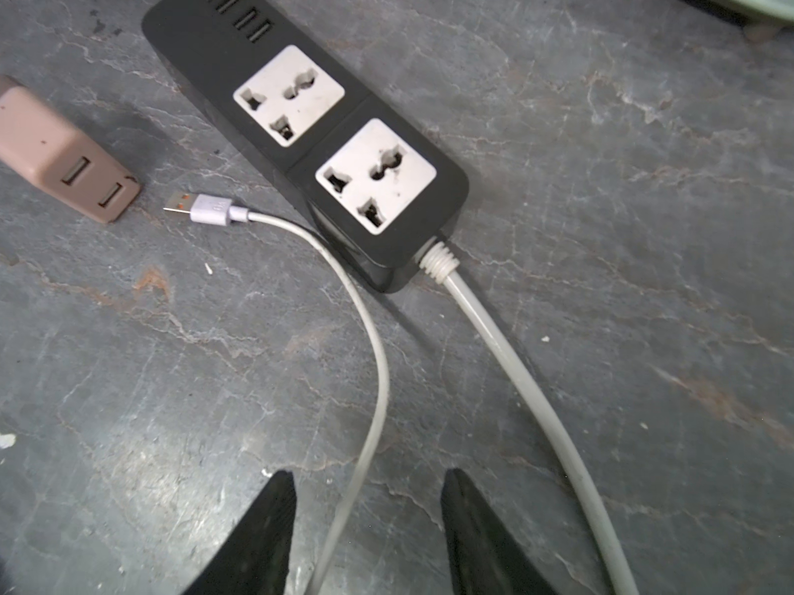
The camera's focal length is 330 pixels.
**Question:** In gripper-forward terms, how far away is the black power strip from the tips?
1) 8.0 cm 2) 14.3 cm
**Answer:** 1

**Question:** Fingertips to the pinkish plug adapter: how far?
1) 64.6 cm 2) 129.7 cm 3) 32.1 cm 4) 16.0 cm
**Answer:** 4

**Question:** Say the move that gets the fingers lined up with the black power strip.
1) left by 2.3 cm, down by 8.2 cm 2) left by 2.3 cm, up by 8.2 cm 3) right by 2.3 cm, down by 8.2 cm 4) right by 2.3 cm, up by 8.2 cm
**Answer:** 2

